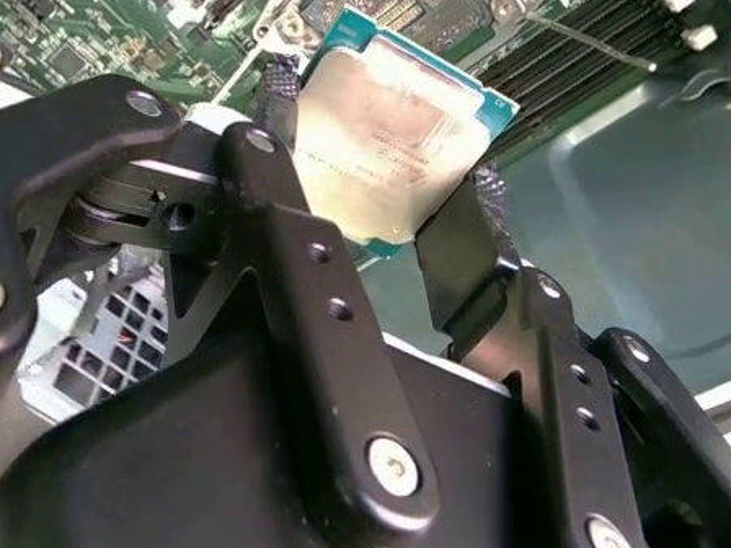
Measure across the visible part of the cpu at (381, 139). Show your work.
Real size: about 4.2 cm
Endpoints: (299, 90), (455, 184)
Apparent size = sqrt((455 - 299)^2 + (184 - 90)^2) = 182 px
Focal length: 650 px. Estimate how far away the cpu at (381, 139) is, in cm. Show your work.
Depth = focal length * real size / apparent size = 650 * 4.2 / 182 = 15.0 cm
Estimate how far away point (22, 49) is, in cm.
27.5
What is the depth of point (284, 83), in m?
0.136
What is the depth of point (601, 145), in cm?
27.5
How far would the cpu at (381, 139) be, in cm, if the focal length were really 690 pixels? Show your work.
Depth = focal length * real size / apparent size = 690 * 4.2 / 182 = 15.9 cm
